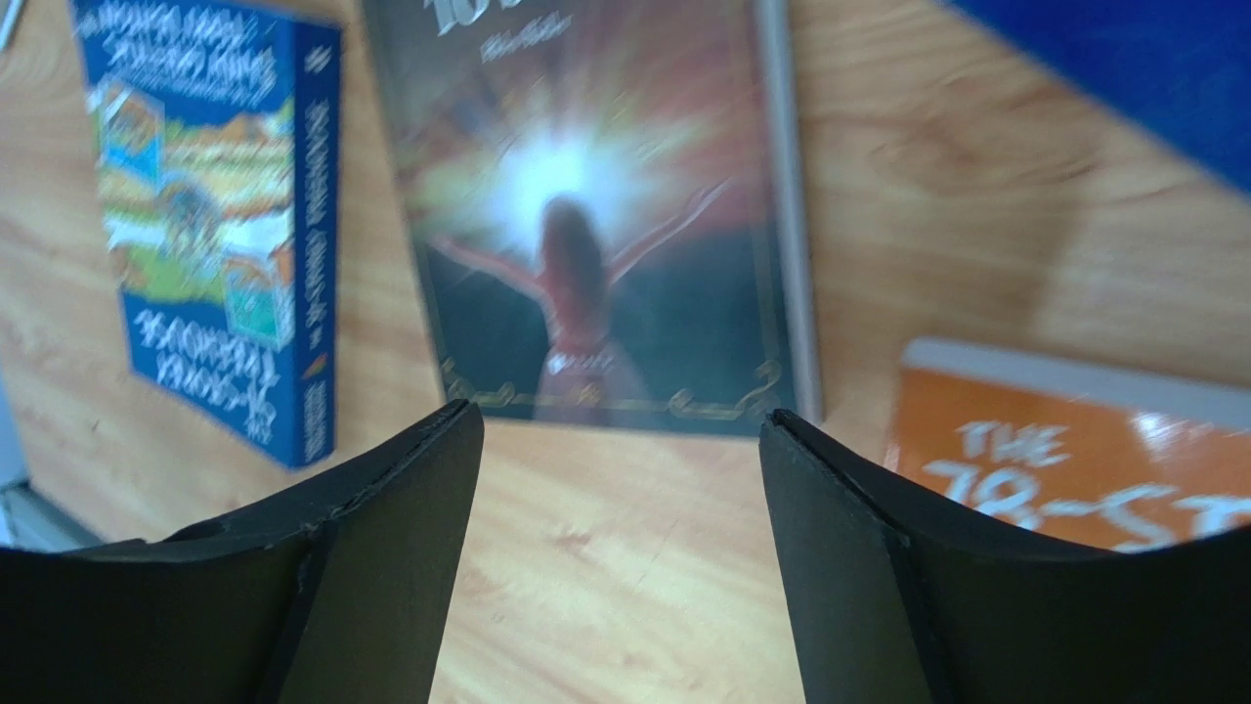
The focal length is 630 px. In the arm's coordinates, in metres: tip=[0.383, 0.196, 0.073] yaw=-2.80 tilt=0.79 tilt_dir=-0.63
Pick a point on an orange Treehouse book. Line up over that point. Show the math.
Orange Treehouse book: at (1097, 453)
Spot straight below the gripper: (689, 374)
Offset right in the picture ≈ 0.097 m
Offset up in the picture ≈ 0.001 m
Picture right, in the arm's axes = (cos(yaw), sin(yaw)) = (cos(-2.80), sin(-2.80)) = (-0.942, -0.335)
Picture up, in the arm's axes = (-sin(yaw), cos(yaw)) = (0.335, -0.942)
Move = offset right × picture right + offset up × picture up = 0.097 × (-0.942, -0.335) + 0.001 × (0.335, -0.942) = (-0.091, -0.033) m
Target = tip + move = (0.383, 0.196) + (-0.091, -0.033) = (0.292, 0.163) m
Length of the move = √((-0.091)² + (-0.033)²) = 0.097 m
Lined up already (within 0.02 m)? 0.097 ≥ 0.02, so no
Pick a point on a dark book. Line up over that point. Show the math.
Dark book: at (592, 113)
Spot straight below the gripper: (689, 374)
Offset right in the picture ≈ -0.031 m
Offset up in the picture ≈ 0.075 m
Picture right, in the arm's axes = (cos(yaw), sin(yaw)) = (cos(-2.80), sin(-2.80)) = (-0.942, -0.335)
Picture up, in the arm's axes = (-sin(yaw), cos(yaw)) = (0.335, -0.942)
Move = offset right × picture right + offset up × picture up = -0.031 × (-0.942, -0.335) + 0.075 × (0.335, -0.942) = (0.054, -0.060) m
Target = tip + move = (0.383, 0.196) + (0.054, -0.060) = (0.437, 0.136) m
Length of the move = √(0.054² + (-0.060)²) = 0.081 m
Lined up already (within 0.02 m)? 0.081 ≥ 0.02, so no
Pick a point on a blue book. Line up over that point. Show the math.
Blue book: at (210, 76)
Spot straight below the gripper: (689, 374)
Offset right in the picture ≈ -0.199 m
Offset up in the picture ≈ 0.097 m
Picture right, in the arm's axes = (cos(yaw), sin(yaw)) = (cos(-2.80), sin(-2.80)) = (-0.942, -0.335)
Picture up, in the arm's axes = (-sin(yaw), cos(yaw)) = (0.335, -0.942)
Move = offset right × picture right + offset up × picture up = -0.199 × (-0.942, -0.335) + 0.097 × (0.335, -0.942) = (0.220, -0.025) m
Target = tip + move = (0.383, 0.196) + (0.220, -0.025) = (0.603, 0.171) m
Length of the move = √(0.220² + (-0.025)²) = 0.221 m
Lined up already (within 0.02 m)? 0.221 ≥ 0.02, so no
